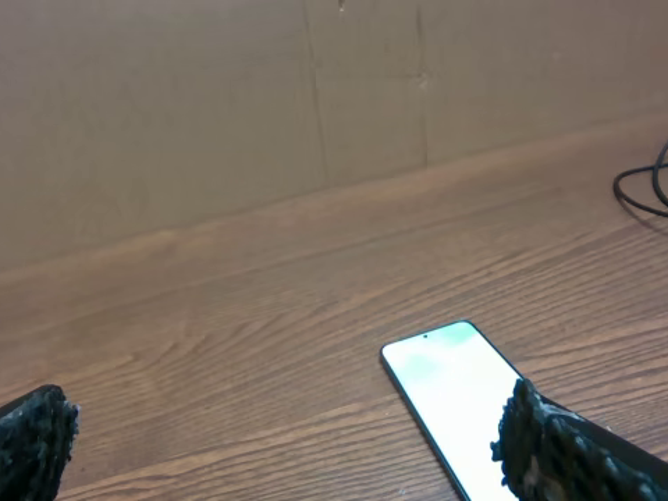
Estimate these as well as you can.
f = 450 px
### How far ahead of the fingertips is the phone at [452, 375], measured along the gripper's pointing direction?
Around 6.5 inches forward.

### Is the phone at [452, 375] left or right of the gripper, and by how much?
Estimate: 4.2 inches to the right.

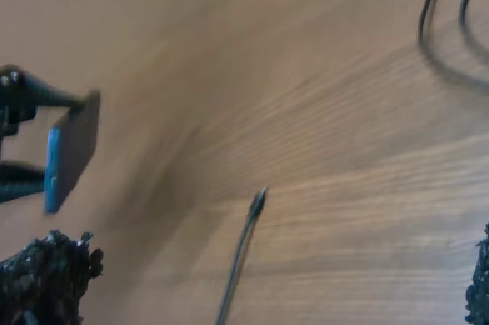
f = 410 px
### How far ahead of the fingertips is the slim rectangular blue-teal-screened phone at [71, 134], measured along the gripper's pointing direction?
Around 9.2 inches forward.

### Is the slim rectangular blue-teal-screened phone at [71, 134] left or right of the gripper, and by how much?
Estimate: 7.3 inches to the left.

